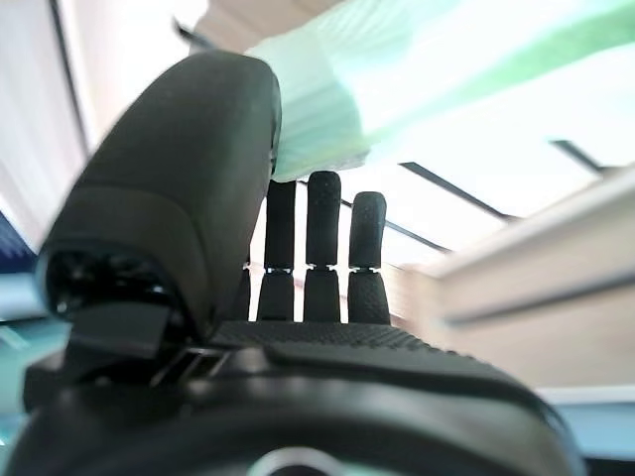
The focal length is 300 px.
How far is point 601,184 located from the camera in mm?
220

